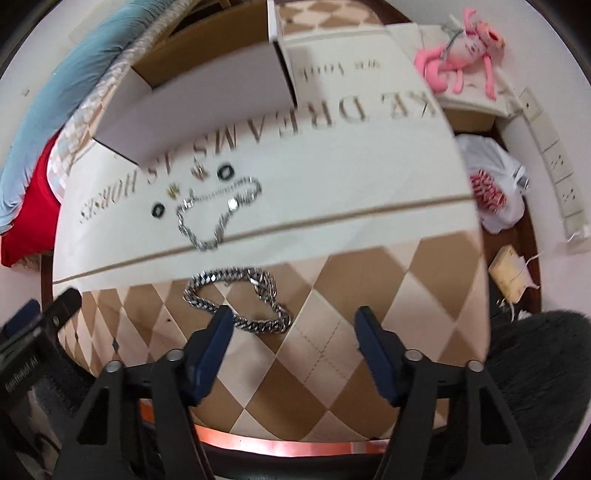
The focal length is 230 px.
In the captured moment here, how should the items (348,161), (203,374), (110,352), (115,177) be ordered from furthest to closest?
(115,177)
(110,352)
(348,161)
(203,374)

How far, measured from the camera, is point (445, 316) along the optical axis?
0.12 metres

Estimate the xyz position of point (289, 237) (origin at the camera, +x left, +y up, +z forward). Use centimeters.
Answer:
(0.3, 0.9, 14.6)

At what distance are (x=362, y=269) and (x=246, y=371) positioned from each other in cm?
10.3

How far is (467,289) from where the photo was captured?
0.12m

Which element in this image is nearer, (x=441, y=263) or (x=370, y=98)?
(x=441, y=263)

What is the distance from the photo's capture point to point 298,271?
142 millimetres

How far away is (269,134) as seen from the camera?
0.16 meters

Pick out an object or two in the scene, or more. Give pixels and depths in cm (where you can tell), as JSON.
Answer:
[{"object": "pink plush toy", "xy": [458, 48]}, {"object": "thick silver chain bracelet", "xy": [236, 299]}, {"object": "thinner silver chain", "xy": [214, 214]}, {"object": "white plastic bag", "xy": [491, 184]}, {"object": "open cardboard box", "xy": [207, 88], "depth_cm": 12.3}]

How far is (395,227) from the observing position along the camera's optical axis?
133 mm

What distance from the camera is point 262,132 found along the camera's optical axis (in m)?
0.16

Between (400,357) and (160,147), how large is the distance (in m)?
0.24

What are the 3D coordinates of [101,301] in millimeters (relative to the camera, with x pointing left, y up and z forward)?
(213, -55, 181)

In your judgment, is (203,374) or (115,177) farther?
(115,177)

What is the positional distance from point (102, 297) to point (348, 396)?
25.6 centimetres

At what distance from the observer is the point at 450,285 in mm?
120

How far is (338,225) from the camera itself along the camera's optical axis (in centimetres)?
14.1

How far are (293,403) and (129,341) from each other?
0.535 feet
